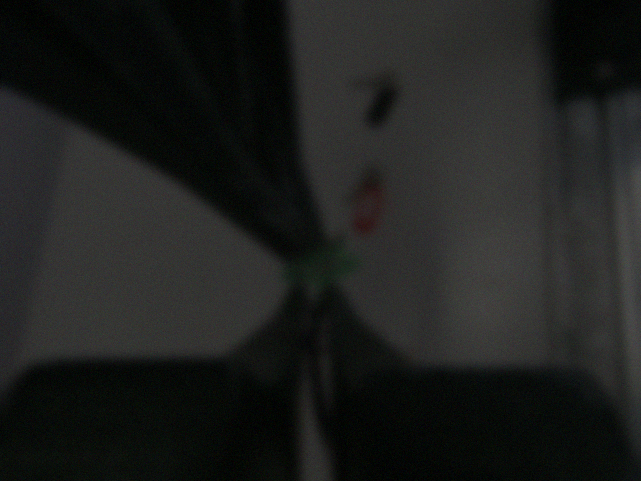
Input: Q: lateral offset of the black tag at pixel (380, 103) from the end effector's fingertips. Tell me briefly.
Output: My estimate is 5.9 cm to the right.
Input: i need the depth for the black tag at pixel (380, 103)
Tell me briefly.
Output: Looks like 41.7 cm.
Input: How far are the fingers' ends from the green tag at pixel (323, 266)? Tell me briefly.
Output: It's 1.8 cm.
